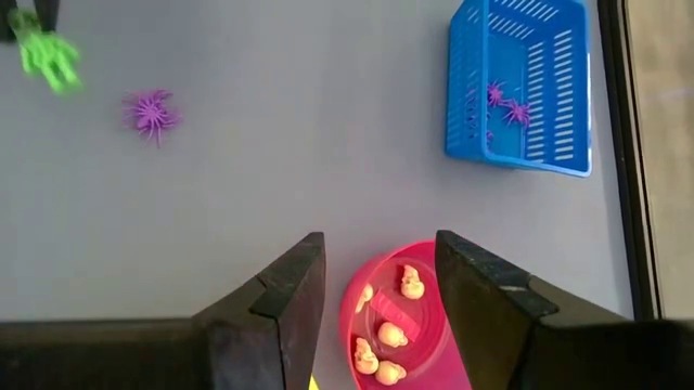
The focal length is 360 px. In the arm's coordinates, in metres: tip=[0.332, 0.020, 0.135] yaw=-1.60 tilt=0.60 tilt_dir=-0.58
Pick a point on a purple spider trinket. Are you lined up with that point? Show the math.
Purple spider trinket: pixel (150, 118)
Spot straight below the gripper: (293, 250)
Gap right in the picture ≈ -0.091 m
Gap up in the picture ≈ 0.078 m
Picture right, in the arm's axes = (cos(yaw), sin(yaw)) = (cos(-1.60), sin(-1.60)) = (-0.029, -1.000)
Picture up, in the arm's axes = (-sin(yaw), cos(yaw)) = (1.000, -0.029)
Move = gap right · picture right + gap up · picture up = -0.091 · (-0.029, -1.000) + 0.078 · (1.000, -0.029) = (0.081, 0.089) m
Target = tip + move = (0.332, 0.020) + (0.081, 0.089) = (0.413, 0.109) m
Distance to move = √(0.081² + 0.089²) = 0.120 m
Lined up (within 0.02 m)? 0.120 ≥ 0.02, so no
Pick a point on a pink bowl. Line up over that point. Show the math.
Pink bowl: pixel (429, 361)
Spot straight below the gripper: (293, 250)
Gap right in the picture ≈ 0.108 m
Gap up in the picture ≈ -0.085 m
Picture right, in the arm's axes = (cos(yaw), sin(yaw)) = (cos(-1.60), sin(-1.60)) = (-0.029, -1.000)
Picture up, in the arm's axes = (-sin(yaw), cos(yaw)) = (1.000, -0.029)
Move = gap right · picture right + gap up · picture up = 0.108 · (-0.029, -1.000) + (-0.085) · (1.000, -0.029) = (-0.088, -0.106) m
Target = tip + move = (0.332, 0.020) + (-0.088, -0.106) = (0.244, -0.086) m
Distance to move = √((-0.088)² + (-0.106)²) = 0.138 m
Already lined up (within 0.02 m)? 0.138 ≥ 0.02, so no
